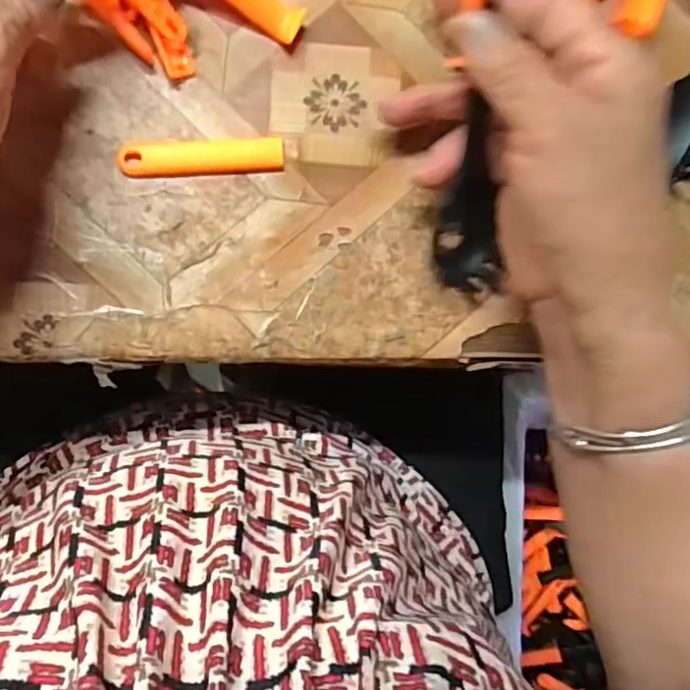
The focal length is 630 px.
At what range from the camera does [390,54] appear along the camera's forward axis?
311mm

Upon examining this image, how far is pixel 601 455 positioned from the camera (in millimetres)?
277

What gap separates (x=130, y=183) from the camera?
281 millimetres

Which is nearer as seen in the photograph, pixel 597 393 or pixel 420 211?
pixel 597 393

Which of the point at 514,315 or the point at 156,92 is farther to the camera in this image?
the point at 514,315

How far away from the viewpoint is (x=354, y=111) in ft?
1.006

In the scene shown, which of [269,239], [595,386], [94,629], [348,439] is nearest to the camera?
[94,629]

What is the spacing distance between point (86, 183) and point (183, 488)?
0.487 ft

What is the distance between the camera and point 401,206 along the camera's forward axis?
0.314 meters

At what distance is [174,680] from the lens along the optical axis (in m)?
0.194

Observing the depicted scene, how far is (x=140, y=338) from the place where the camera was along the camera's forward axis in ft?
0.925

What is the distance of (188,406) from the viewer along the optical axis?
381 mm

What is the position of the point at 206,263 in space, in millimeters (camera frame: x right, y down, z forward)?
(-66, -38, 288)

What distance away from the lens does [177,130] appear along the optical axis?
28.6 centimetres

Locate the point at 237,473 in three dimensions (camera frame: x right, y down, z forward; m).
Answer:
(-0.053, 0.062, 0.297)

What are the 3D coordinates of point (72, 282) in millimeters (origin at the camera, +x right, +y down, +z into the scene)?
(-126, -29, 274)

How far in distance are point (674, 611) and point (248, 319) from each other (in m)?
0.216

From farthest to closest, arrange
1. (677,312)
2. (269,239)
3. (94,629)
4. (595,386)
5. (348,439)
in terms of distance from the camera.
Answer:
(348,439) → (677,312) → (269,239) → (595,386) → (94,629)

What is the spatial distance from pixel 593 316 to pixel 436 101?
11.9cm

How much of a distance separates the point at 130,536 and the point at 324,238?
16.4 centimetres

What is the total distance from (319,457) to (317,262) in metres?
0.121

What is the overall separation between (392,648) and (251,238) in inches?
7.19

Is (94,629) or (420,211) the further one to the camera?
(420,211)
